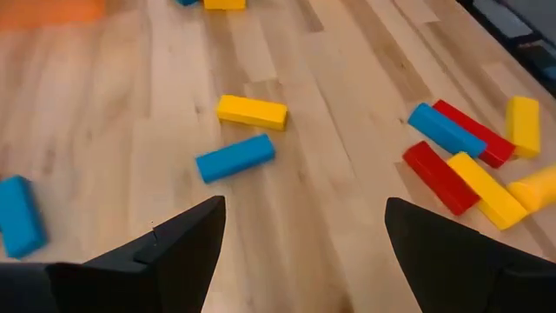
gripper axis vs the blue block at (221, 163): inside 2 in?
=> No
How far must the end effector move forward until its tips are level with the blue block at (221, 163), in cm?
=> 15.4 cm
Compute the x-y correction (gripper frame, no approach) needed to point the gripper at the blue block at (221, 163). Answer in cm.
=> Left 6.7 cm, down 4.0 cm
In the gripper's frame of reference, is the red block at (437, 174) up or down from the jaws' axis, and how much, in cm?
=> Down 4.9 cm
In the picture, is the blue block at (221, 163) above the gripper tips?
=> Yes
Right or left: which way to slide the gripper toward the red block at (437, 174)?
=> Right
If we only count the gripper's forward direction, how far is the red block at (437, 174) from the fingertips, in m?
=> 0.150 m
